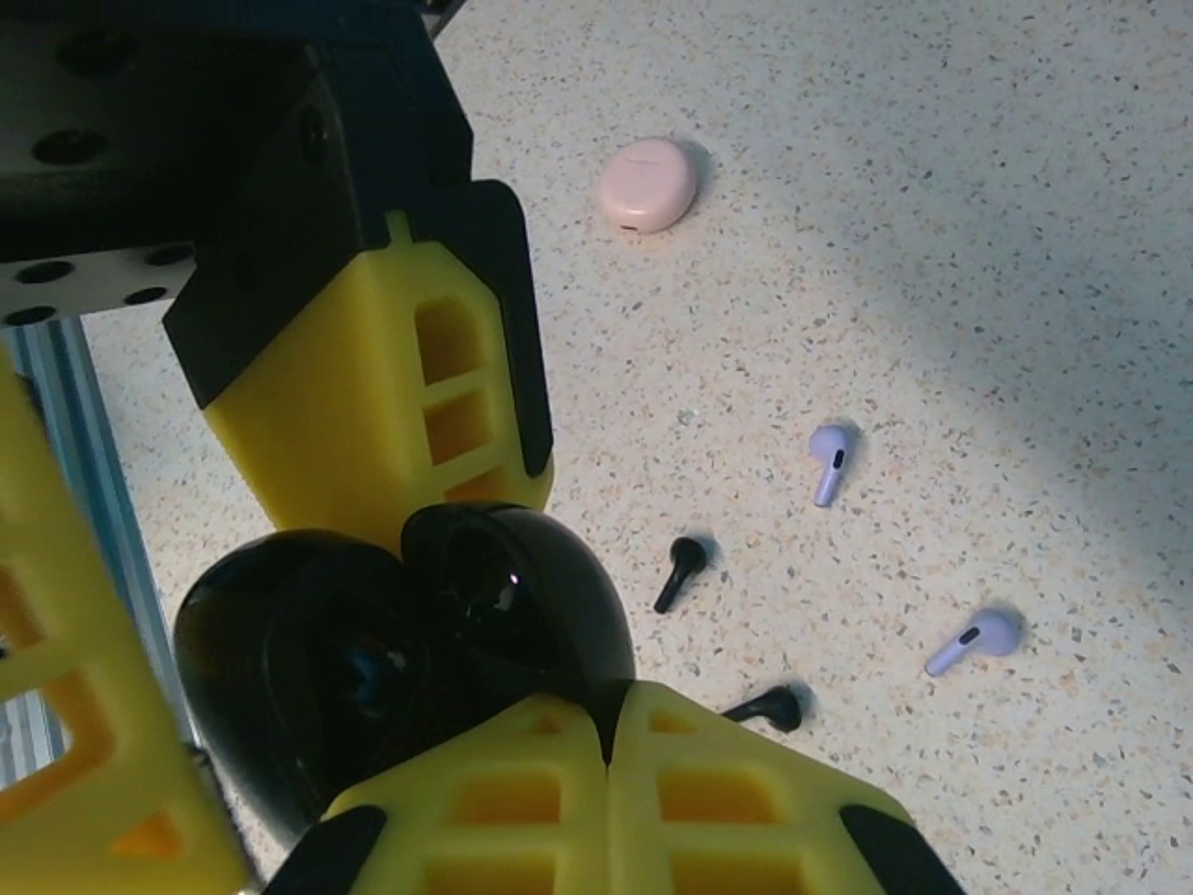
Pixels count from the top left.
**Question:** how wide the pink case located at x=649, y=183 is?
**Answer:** 1.9 inches

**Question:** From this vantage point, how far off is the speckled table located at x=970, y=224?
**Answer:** 12.2 inches

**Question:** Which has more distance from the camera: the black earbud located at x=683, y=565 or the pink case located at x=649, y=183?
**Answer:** the pink case

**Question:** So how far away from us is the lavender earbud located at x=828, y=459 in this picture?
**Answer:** 11.2 inches

